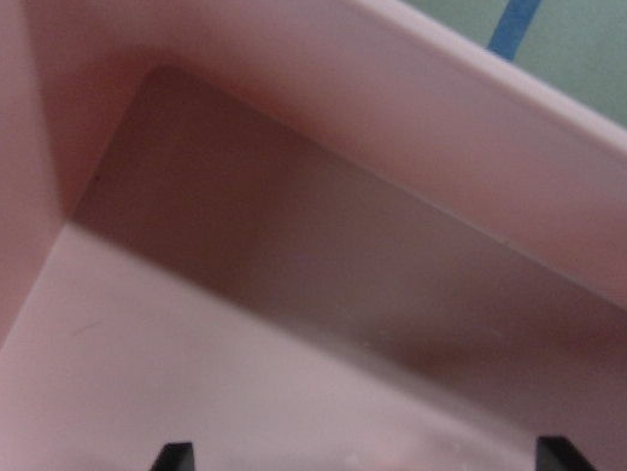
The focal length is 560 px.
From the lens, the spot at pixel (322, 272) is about 18.7 centimeters away.
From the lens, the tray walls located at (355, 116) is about 14.3 centimeters away.
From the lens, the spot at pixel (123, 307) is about 18.6 centimeters away.
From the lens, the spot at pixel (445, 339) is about 18.9 centimeters away.
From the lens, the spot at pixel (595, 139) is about 9.0 centimeters away.
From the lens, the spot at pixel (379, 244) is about 18.8 centimeters away.
